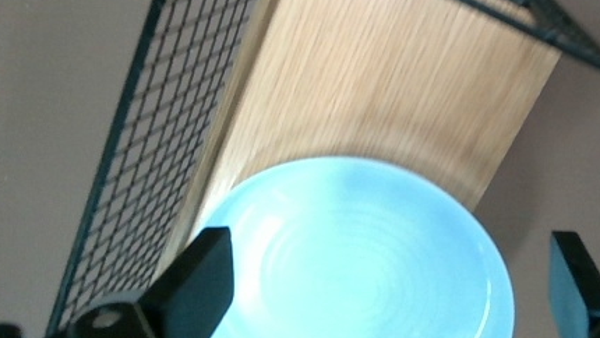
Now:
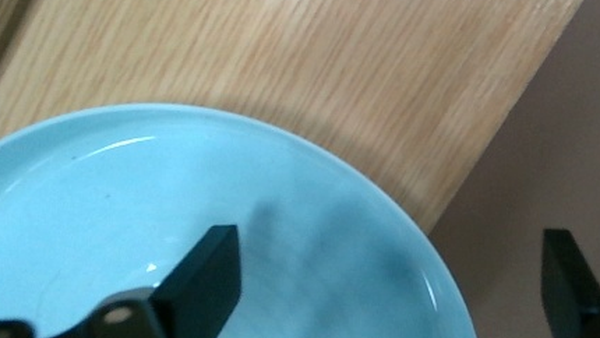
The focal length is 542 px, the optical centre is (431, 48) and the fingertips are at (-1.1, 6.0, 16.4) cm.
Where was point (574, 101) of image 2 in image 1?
[577, 92]
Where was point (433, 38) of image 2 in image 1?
[464, 103]
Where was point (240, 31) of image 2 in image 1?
[355, 107]
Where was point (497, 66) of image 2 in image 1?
[503, 115]
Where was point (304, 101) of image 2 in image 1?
[395, 141]
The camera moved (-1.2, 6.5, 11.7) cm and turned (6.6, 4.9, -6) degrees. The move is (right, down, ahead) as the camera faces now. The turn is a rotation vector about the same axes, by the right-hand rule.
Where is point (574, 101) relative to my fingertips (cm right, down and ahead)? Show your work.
Same point in image 1: (577, 92)
Lens distortion: small
Corrected for the turn = (577, 92) rotated by (-6.6, -4.9, 6) degrees = (522, 167)
Disparity in y = 167 - 101 = 66 px
Pixels from centre = 167 - 48 = 119 px
Depth = (focal length · move down - pixels from centre · move ahead) / disparity = (542 · 6.5 - 119 · 11.7) / 66 = (3523 - 1392.3) / 66 = 2130.7 / 66 = 32.3 cm
Right of the camera = (x - centre x) · depth / focal length = (574 - 431) · 32.3 / 542 = 8.5 cm
Down from the camera = (y - centre y) · depth / focal length = (101 - 48) · 32.3 / 542 = 3.2 cm
From the fingertips = (right, down, depth) - fingertips = (8.5, 3.2, 32.3) - (-1.1, 6.0, 16.4) = (9.6, -2.8, 15.9) cm
If I closed now, would that point be between the fingertips? no
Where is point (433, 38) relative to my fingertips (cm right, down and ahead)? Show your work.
Same point in image 1: (464, 103)
Lens distortion: small
Corrected for the turn = (464, 103) rotated by (-6.6, -4.9, 6) degrees = (408, 168)
Disparity in y = 168 - 38 = 130 px
Pixels from centre = 168 - 48 = 120 px
Depth = (focal length · move down - pixels from centre · move ahead) / disparity = (542 · 6.5 - 120 · 11.7) / 130 = (3523 - 1404) / 130 = 2119 / 130 = 16.3 cm
Right of the camera = (x - centre x) · depth / focal length = (433 - 431) · 16.3 / 542 = 0.1 cm
Down from the camera = (y - centre y) · depth / focal length = (38 - 48) · 16.3 / 542 = -0.3 cm
From the fingertips = (right, down, depth) - fingertips = (0.1, -0.3, 16.3) - (-1.1, 6.0, 16.4) = (1.2, -6.3, -0.1) cm
If I closed now, would that point be between the fingertips? no
